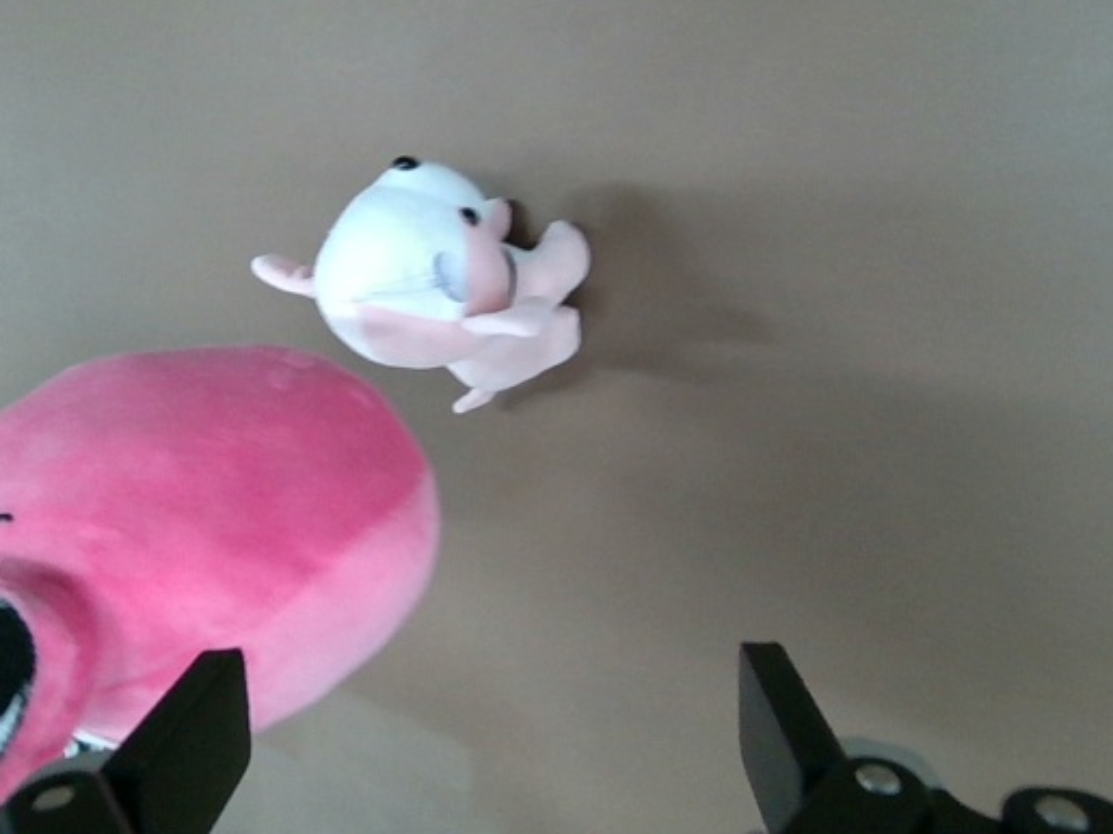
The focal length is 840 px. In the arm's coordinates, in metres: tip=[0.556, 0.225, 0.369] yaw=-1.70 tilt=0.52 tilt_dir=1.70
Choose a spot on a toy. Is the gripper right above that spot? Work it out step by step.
Toy: pixel (178, 506)
Spot straight below the gripper: (838, 320)
Error right in the picture: about -0.125 m
Error up in the picture: about -0.003 m
Picture right, in the arm's axes = (cos(yaw), sin(yaw)) = (cos(-1.70), sin(-1.70)) = (-0.129, -0.992)
Picture up, in the arm's axes = (-sin(yaw), cos(yaw)) = (0.992, -0.129)
Move = error right * picture right + error up * picture up = -0.125 * (-0.129, -0.992) + (-0.003) * (0.992, -0.129) = (0.013, 0.124) m
Target = tip + move = (0.556, 0.225) + (0.013, 0.124) = (0.569, 0.349) m
Distance to move = sqrt(0.013^2 + 0.124^2) = 0.125 m
Lined up (within 0.02 m)? 0.125 >= 0.02, so no
